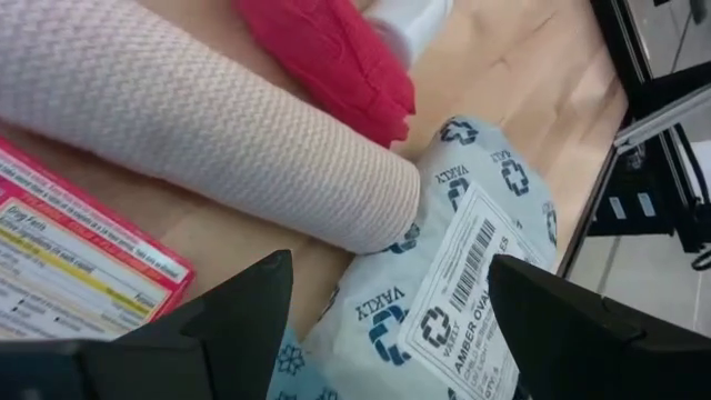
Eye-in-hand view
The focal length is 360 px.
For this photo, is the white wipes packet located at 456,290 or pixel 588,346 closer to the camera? pixel 588,346
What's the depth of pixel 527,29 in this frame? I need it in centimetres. 38.7 cm
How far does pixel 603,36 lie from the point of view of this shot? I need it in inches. 21.1 in
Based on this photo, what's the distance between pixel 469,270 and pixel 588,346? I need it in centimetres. 13.0 cm
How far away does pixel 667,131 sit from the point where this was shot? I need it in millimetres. 544 mm
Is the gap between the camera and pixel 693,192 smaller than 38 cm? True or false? false
